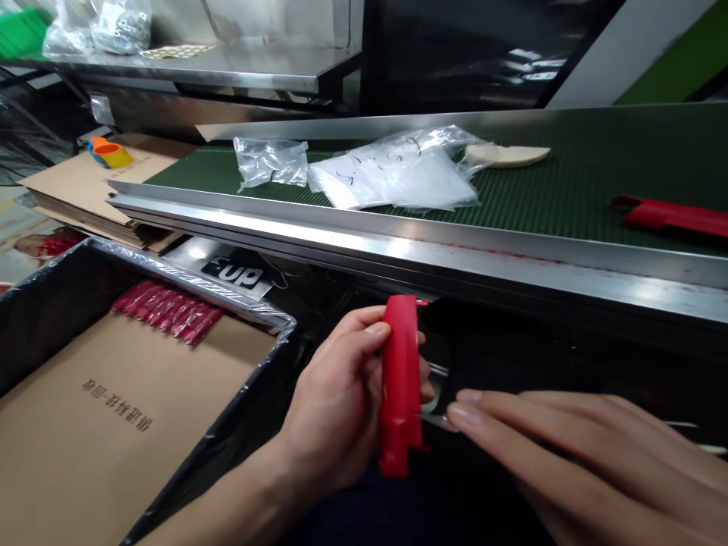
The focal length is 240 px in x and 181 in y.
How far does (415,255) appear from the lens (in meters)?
0.273

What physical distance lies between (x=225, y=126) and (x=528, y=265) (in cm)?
81.3

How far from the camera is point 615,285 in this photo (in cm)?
24.0

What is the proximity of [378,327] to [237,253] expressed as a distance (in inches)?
22.80

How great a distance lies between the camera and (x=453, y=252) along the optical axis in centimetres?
27.2

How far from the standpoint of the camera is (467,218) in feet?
1.033

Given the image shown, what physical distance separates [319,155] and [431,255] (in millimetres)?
359

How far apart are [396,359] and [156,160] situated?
40.72 inches

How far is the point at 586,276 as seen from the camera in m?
0.247

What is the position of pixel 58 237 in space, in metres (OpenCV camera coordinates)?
(-1.326, -0.210, 0.847)

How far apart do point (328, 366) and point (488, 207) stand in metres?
0.310

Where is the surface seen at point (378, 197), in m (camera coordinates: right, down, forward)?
(0.017, -0.135, 0.332)

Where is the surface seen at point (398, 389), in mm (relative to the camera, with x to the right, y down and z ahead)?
(19, 89, 142)

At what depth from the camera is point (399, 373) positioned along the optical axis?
5.76 inches

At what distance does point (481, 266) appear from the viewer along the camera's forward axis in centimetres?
26.0

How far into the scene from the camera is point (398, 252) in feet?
0.916

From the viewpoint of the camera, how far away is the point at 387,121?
0.508 m
